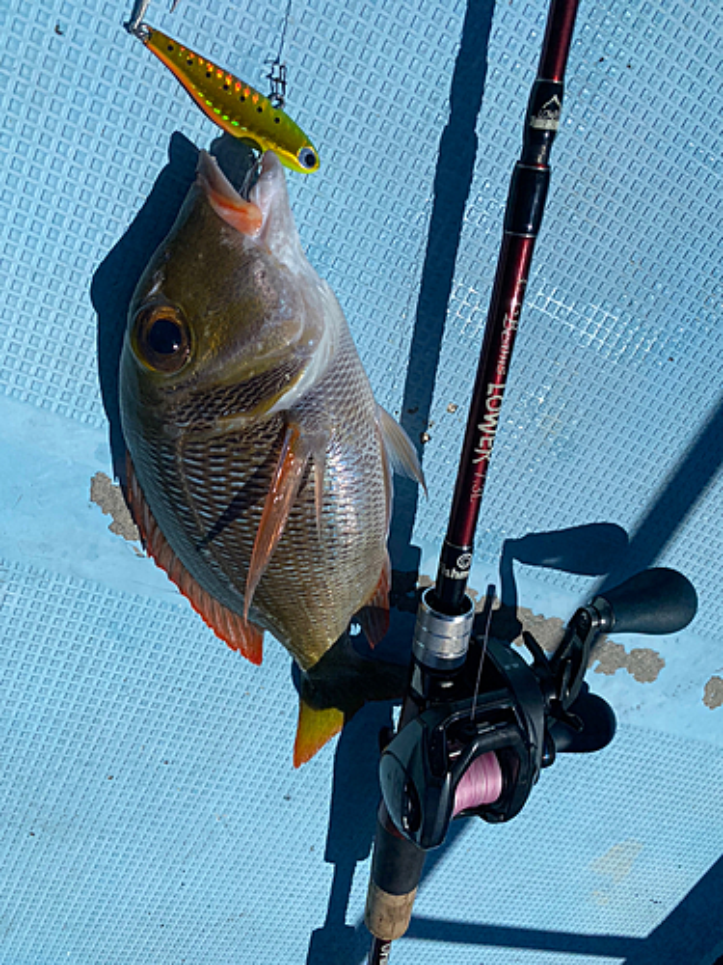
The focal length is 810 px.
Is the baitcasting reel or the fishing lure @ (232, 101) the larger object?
The baitcasting reel comes out bigger.
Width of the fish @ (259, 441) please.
The fish @ (259, 441): about 8.0 centimeters.
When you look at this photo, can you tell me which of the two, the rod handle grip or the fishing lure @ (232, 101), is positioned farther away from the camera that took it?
The rod handle grip is deeper.
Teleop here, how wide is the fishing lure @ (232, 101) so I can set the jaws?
It measures about 1.6 centimeters.
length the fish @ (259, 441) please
About 18.6 centimeters, I think.
